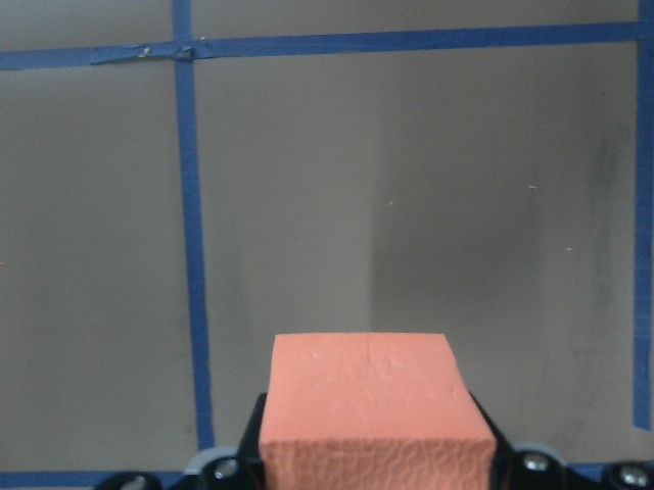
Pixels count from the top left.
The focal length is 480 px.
**Give an estimate of the distance between the point at 307,30 and the point at 504,51. (in centimeters)**
Approx. 10.3 cm

**Give me the depth of the point at 312,125. (in centimeters)**
Approx. 25.3 cm

**From this vantage point, how far off is the point at 530,421 (centimeters)?**
Approx. 26.5 cm

**What's the range from the camera to the point at 51,286 (centimeters)?**
Approx. 26.1 cm

**I want to know how far the point at 220,129 is from the point at 51,286. (in centimeters)**
Approx. 12.7 cm

**depth from camera for the point at 307,30
(in centimeters)**
Approx. 24.9 cm

**Estimate the camera's range to the point at 285,293. (in centimeters)**
Approx. 26.1 cm

**The point at 312,125 is how far from the point at 285,293 (centimeters)?**
Approx. 9.2 cm

